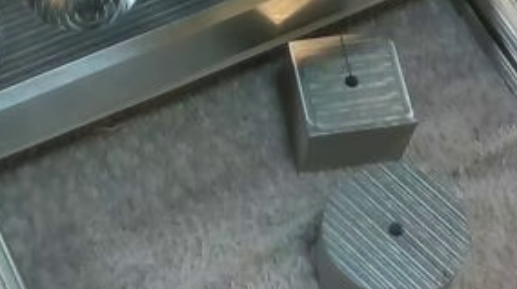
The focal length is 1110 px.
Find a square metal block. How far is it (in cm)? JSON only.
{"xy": [348, 100], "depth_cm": 39.1}
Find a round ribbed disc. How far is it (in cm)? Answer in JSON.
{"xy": [392, 242], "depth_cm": 36.8}
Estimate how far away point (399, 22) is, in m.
0.439
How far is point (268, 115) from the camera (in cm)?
42.1
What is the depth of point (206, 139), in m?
0.416
